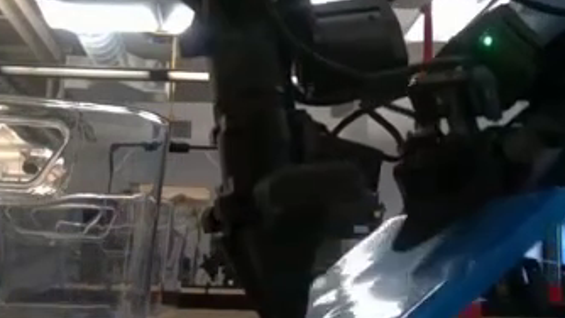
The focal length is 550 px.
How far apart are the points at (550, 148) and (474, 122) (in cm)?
6.2
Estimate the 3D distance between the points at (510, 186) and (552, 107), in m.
0.073
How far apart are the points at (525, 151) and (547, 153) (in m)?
0.016
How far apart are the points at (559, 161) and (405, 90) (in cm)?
11.8
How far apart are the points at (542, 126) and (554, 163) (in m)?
0.029
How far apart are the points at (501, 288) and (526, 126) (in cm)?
11.9
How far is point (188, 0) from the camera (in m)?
0.414
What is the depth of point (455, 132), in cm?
36.4
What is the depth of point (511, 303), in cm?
40.7
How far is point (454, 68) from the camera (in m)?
0.351
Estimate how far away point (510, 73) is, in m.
0.406
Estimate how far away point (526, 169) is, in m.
0.359
